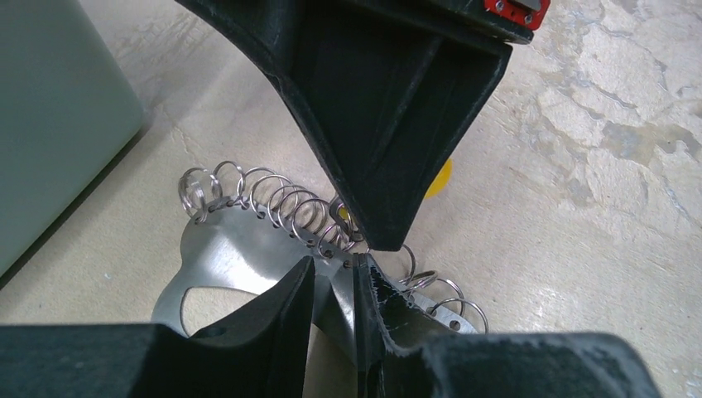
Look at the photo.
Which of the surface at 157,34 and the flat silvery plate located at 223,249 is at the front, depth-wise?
the flat silvery plate located at 223,249
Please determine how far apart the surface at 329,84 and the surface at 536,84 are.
166 mm
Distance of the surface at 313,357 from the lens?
143 mm
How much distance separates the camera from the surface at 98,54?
165 mm
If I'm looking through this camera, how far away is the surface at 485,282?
155 mm
